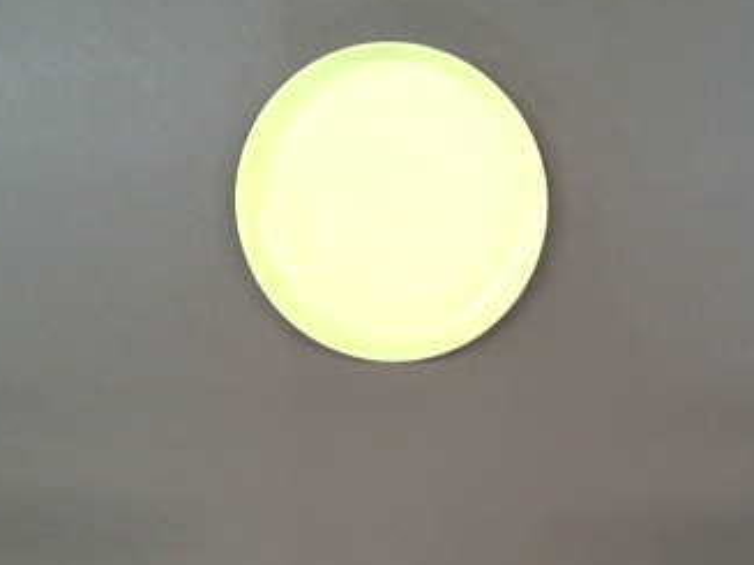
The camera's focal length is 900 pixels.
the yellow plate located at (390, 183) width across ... 18.5 cm.
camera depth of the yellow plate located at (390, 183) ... 53.8 cm.
